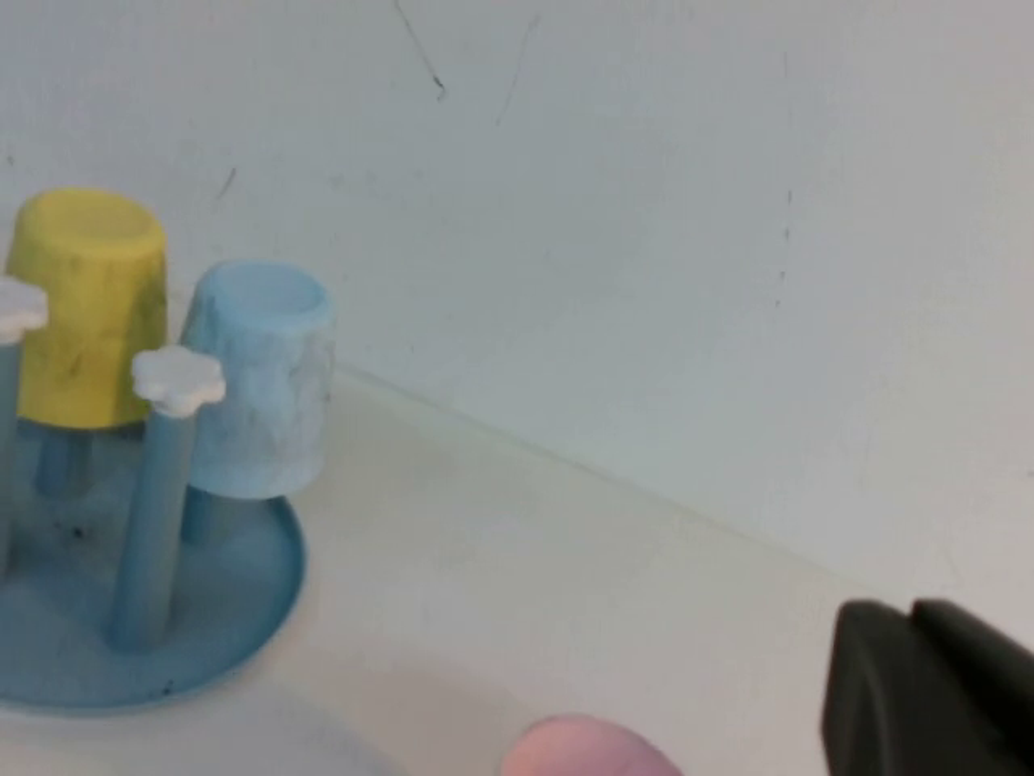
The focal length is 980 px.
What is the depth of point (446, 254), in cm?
61.2
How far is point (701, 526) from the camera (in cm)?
65.4
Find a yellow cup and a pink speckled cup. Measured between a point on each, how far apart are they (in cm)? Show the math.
Yellow cup: pixel (88, 246), depth ≈ 40.6 cm
Pink speckled cup: pixel (572, 744), depth ≈ 35.9 cm
Gap in the image plane ≈ 27.3 cm
Depth gap = 40.6 - 35.9 = 4.7 cm
Distance = √(gap in the image plane² + depth gap²) = √(27.3² + 4.7²) = 27.7 cm
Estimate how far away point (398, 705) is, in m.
0.451
